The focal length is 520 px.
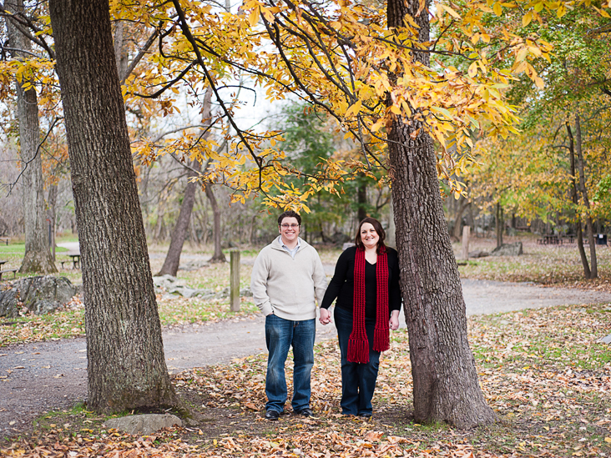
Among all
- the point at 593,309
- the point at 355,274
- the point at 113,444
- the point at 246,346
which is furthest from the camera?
the point at 593,309

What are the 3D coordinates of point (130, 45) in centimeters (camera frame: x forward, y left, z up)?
(1517, 506, 532)

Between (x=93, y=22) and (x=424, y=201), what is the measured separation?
3122 millimetres

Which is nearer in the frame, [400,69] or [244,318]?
[400,69]

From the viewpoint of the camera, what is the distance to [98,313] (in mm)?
4354

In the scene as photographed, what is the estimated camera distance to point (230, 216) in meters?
35.7

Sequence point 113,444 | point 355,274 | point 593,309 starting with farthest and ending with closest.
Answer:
point 593,309, point 355,274, point 113,444

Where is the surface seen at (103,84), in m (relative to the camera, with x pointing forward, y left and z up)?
(4.38, 1.69, 1.21)

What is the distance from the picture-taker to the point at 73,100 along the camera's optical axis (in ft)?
14.2

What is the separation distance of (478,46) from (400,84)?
4335mm

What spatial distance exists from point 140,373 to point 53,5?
123 inches

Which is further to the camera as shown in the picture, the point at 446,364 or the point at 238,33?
the point at 238,33

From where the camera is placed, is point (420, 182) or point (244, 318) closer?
point (420, 182)

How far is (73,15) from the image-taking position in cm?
427

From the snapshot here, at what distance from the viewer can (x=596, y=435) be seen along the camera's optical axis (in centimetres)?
405

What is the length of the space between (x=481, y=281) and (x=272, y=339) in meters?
13.9

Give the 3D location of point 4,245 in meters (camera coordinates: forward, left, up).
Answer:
(16.82, 9.62, -0.54)

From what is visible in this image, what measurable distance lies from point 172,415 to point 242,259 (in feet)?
76.9

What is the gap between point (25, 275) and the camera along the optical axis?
1449cm

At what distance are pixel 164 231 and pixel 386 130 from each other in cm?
3973

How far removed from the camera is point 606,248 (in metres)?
28.1

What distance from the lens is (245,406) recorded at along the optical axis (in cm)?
511

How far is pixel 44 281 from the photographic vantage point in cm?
1049
